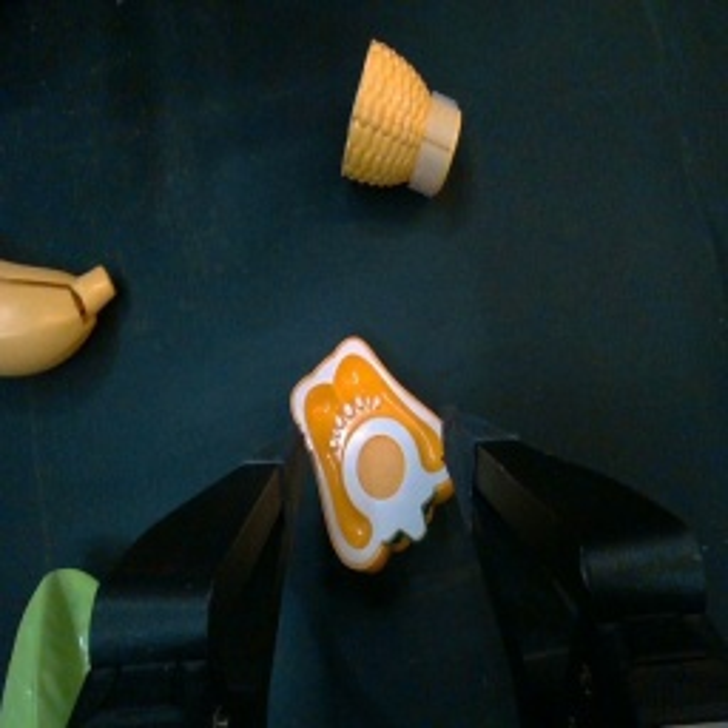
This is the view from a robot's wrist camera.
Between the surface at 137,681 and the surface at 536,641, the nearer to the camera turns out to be the surface at 137,681.
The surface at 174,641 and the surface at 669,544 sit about 80 millimetres from each other.
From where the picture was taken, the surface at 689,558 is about 72 millimetres away.
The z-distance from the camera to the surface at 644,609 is 71 millimetres.
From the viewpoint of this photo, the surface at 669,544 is 73 millimetres away.
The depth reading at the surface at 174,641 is 68 millimetres.
